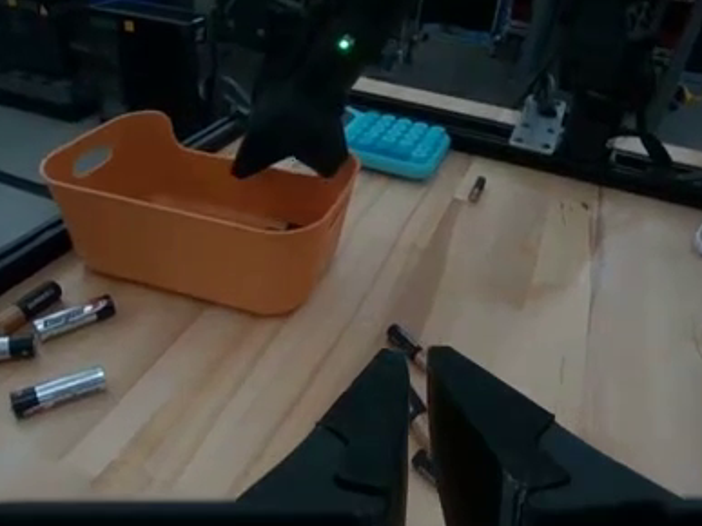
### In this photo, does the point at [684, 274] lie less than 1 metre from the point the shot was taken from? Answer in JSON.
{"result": true}

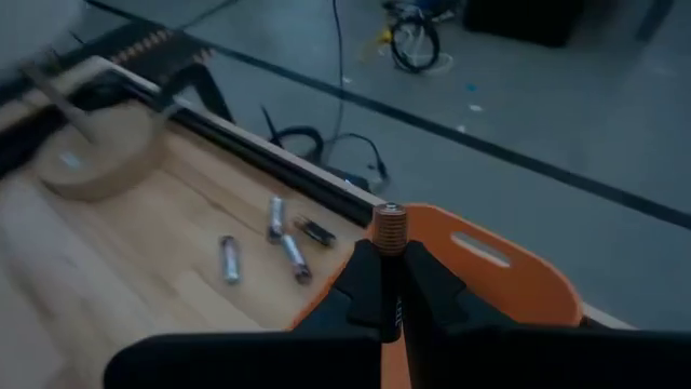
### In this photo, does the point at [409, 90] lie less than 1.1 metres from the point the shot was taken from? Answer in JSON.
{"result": false}

